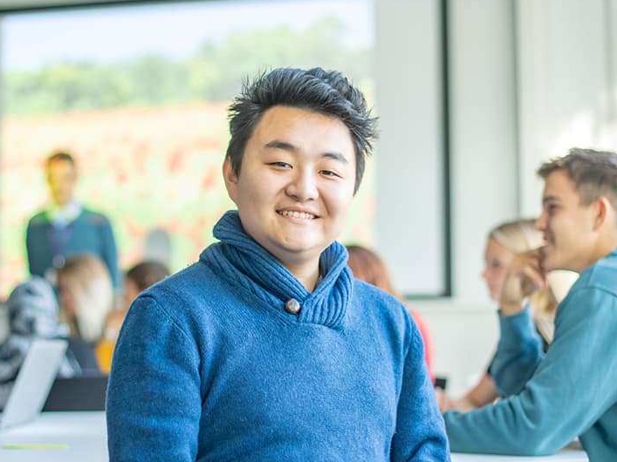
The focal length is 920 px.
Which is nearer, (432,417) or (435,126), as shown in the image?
(432,417)

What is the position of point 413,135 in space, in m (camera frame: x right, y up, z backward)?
(0.54, 0.50, -4.81)

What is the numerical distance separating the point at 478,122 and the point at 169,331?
147 inches

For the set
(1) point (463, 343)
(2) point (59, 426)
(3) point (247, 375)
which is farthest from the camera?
(1) point (463, 343)

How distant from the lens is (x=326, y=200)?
1.32 m

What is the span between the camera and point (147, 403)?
3.90 feet

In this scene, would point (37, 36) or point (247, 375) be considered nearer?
point (247, 375)

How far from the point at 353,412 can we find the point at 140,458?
12.3 inches

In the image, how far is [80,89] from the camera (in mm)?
5159

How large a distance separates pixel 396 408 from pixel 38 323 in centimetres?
171

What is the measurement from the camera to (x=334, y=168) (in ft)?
4.35

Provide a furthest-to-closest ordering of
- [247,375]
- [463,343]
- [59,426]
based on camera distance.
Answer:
1. [463,343]
2. [59,426]
3. [247,375]

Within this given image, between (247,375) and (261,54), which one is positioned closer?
(247,375)

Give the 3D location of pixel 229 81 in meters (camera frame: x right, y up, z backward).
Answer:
(-0.44, 0.83, -5.08)

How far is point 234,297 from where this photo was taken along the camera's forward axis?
1.30m

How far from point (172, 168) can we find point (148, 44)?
2.34ft

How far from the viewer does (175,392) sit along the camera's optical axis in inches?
46.9

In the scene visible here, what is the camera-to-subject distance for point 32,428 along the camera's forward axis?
7.42 feet

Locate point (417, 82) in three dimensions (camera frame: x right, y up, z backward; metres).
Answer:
(0.57, 0.78, -4.83)

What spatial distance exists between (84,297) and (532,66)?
7.99 feet

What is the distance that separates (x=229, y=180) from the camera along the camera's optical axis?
1.37m

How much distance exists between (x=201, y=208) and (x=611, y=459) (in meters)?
3.38

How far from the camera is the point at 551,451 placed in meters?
1.93
